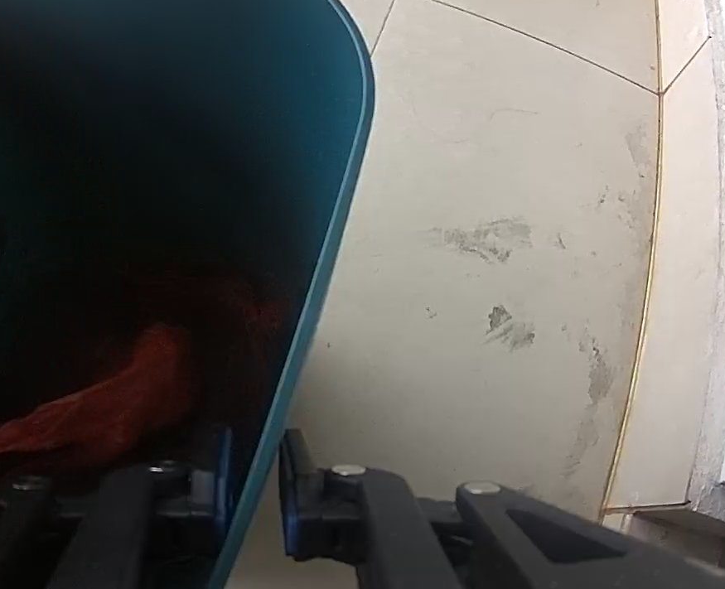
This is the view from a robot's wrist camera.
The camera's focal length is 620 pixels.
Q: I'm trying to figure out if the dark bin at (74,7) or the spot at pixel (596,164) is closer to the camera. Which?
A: the dark bin at (74,7)
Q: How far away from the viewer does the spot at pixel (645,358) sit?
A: 42.6 centimeters
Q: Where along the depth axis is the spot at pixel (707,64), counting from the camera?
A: 44.5 centimeters
